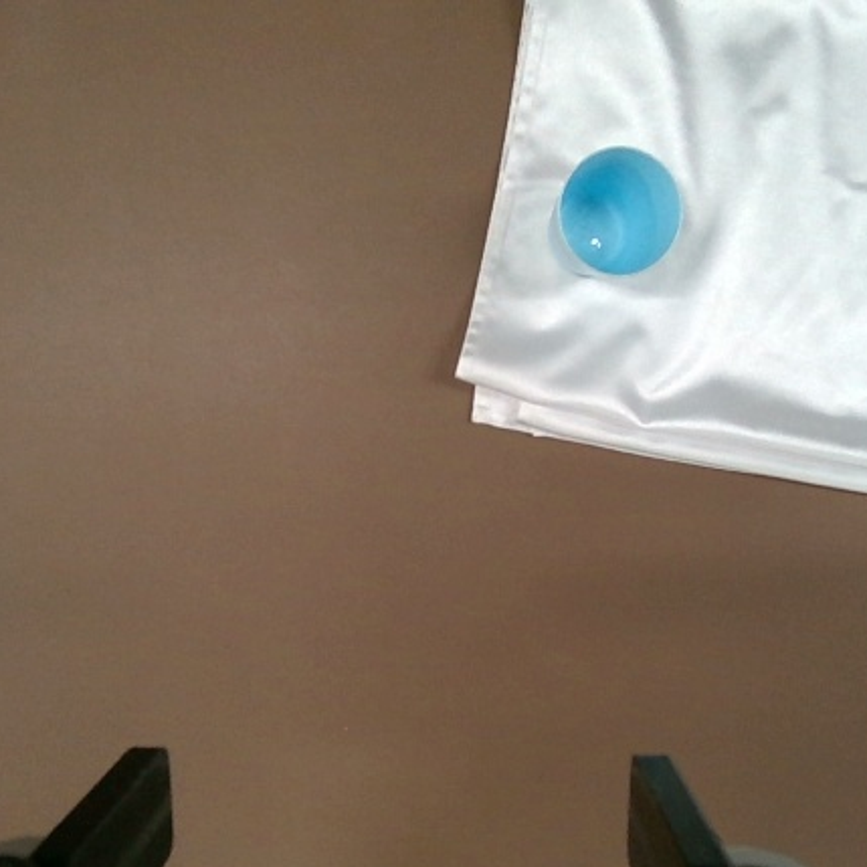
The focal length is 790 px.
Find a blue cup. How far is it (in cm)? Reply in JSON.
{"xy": [621, 207], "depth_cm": 51.7}
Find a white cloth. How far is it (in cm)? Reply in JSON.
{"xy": [863, 314], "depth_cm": 55.4}
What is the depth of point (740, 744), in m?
0.602
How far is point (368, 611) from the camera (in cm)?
59.5
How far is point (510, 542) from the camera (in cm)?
58.5
